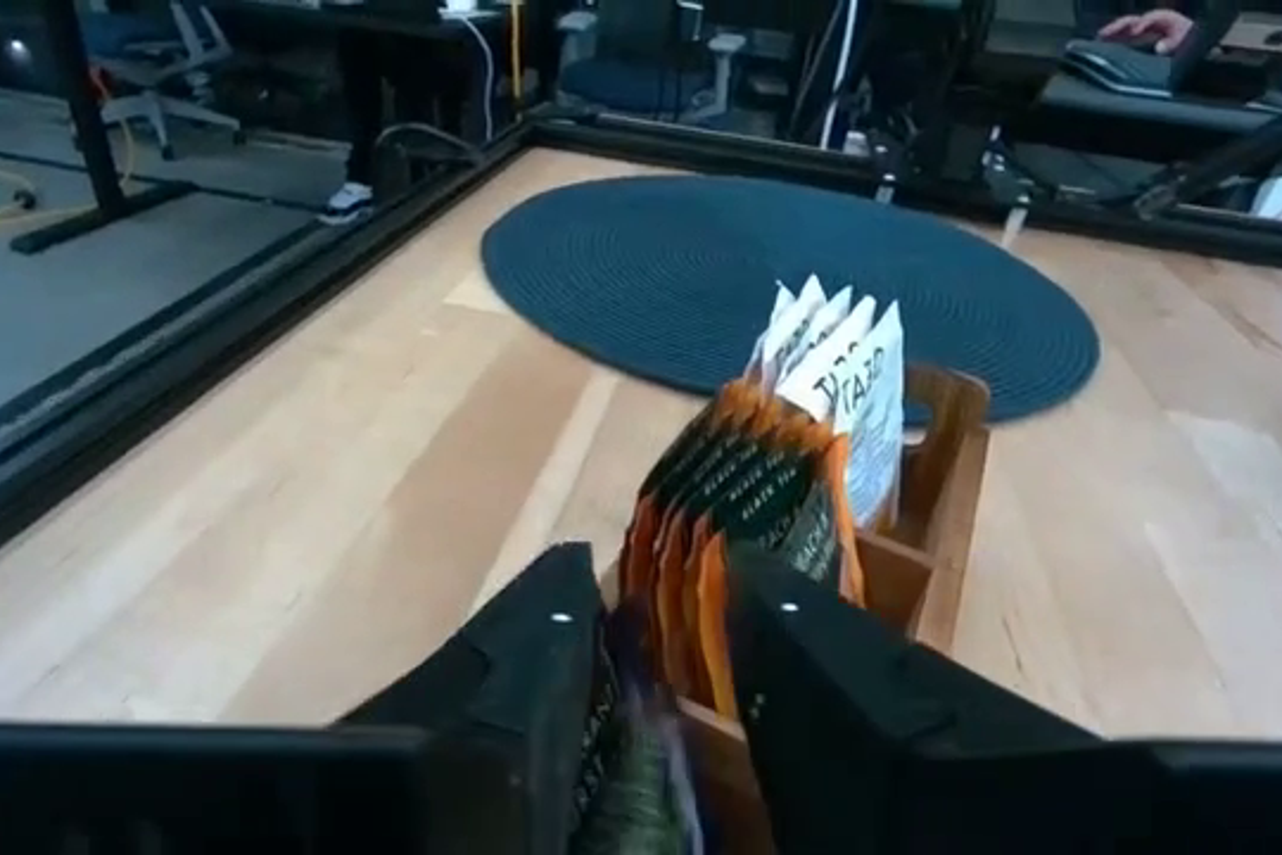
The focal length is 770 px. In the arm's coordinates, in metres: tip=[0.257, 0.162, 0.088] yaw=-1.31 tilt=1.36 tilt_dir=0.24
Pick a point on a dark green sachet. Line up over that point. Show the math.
Dark green sachet: at (637, 749)
Going straight down, the gripper lands at: (628, 751)
Gap right in the image ≈ 0.001 m
Gap up in the image ≈ 0.002 m
Image right, in the arm's axes = (cos(yaw), sin(yaw)) = (cos(-1.31), sin(-1.31)) = (0.258, -0.966)
Image up, in the arm's axes = (-sin(yaw), cos(yaw)) = (0.966, 0.258)
Move = gap right × image right + gap up × image up = 0.001 × (0.258, -0.966) + 0.002 × (0.966, 0.258) = (0.002, 0.000) m
Goal = tip + move = (0.257, 0.162) + (0.002, 0.000) = (0.259, 0.162) m
Distance to move = √(0.002² + 0.000²) = 0.002 m
Already lined up (within 0.02 m)? 0.002 < 0.02, so yes
